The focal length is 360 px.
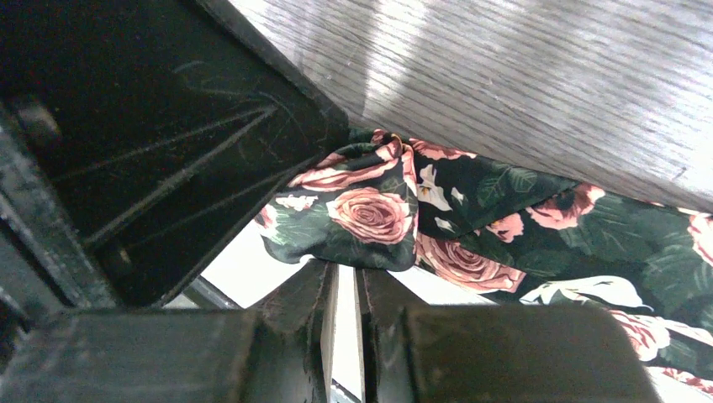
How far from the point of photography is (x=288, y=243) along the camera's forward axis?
12.2 cm

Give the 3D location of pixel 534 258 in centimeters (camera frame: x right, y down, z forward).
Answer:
(5.0, 1.4, 10.0)

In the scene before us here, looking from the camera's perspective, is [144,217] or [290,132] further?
[290,132]

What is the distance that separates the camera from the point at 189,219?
0.265 feet

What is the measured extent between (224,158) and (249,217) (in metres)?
0.016

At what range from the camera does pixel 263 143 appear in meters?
0.088

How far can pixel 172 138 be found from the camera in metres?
0.068

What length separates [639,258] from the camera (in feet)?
0.282

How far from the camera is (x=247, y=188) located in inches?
3.58

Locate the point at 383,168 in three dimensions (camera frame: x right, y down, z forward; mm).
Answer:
(9, -10, 98)

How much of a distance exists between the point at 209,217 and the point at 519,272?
3.58 inches

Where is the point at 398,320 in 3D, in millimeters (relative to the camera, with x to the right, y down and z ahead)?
(5, 13, 40)

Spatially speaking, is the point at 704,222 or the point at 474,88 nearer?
the point at 704,222

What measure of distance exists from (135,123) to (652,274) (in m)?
0.116

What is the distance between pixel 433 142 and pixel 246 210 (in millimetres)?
60

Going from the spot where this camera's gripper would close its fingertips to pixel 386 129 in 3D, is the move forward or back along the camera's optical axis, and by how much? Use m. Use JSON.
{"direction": "back", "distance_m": 0.030}

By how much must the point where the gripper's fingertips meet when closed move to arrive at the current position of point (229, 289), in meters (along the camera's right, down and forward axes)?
(-0.075, 0.035, 0.082)

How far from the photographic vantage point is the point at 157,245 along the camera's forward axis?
75 mm

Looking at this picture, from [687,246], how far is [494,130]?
51 mm

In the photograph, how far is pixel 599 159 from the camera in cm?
9.1

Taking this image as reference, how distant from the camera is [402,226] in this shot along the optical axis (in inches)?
4.11

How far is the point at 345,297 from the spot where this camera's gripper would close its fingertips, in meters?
0.035

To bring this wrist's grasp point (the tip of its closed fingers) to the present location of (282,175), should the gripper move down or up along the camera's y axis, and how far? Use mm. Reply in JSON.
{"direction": "up", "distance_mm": 26}

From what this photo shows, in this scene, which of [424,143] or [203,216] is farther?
[424,143]

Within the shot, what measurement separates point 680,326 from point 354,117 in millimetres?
106
